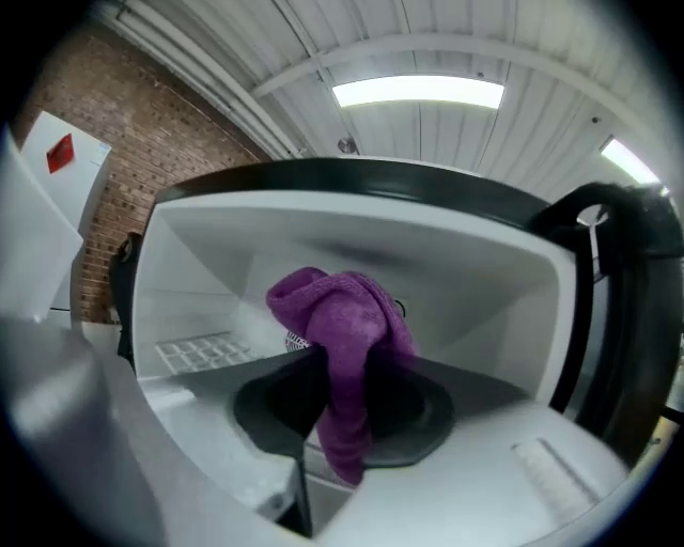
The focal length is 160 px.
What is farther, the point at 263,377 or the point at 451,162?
the point at 451,162

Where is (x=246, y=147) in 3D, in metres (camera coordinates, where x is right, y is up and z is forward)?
(-1.072, 1.320, 1.323)

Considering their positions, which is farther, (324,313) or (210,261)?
(210,261)

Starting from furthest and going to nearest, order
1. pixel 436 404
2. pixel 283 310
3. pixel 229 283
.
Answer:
pixel 229 283 > pixel 283 310 > pixel 436 404

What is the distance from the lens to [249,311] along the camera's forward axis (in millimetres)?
287

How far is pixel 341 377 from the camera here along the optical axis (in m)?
0.09

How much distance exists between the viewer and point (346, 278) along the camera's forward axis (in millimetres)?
92

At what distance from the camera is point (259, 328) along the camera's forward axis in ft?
0.89

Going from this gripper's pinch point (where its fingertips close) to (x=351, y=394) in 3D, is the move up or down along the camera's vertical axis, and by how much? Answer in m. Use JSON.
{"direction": "down", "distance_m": 0.025}

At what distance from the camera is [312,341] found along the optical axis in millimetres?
93

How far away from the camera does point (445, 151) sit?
1.32 metres

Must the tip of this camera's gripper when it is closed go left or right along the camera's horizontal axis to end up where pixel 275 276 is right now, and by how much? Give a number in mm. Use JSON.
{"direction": "left", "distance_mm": 122}

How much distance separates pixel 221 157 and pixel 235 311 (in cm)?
175.1

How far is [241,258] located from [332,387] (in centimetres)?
29.0

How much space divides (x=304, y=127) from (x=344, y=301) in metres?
2.22

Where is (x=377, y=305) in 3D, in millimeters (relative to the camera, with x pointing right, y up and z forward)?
(18, -20, 90)

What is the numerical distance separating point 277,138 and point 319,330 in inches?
78.24

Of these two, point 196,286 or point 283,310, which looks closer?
point 283,310

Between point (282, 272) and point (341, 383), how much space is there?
228mm

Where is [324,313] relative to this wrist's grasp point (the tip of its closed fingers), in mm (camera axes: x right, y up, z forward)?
(-5, 28, -16)

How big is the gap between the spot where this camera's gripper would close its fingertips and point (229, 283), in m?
0.27

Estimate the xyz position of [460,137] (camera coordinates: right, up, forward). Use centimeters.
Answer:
(108.9, 127.2, 107.7)

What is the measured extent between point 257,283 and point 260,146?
2009 mm

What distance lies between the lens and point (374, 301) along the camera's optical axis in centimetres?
9.0

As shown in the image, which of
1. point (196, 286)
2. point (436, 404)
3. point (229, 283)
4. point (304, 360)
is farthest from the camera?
point (229, 283)

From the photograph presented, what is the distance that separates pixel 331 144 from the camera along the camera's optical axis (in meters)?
1.70

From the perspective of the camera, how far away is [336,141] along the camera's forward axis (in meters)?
1.63
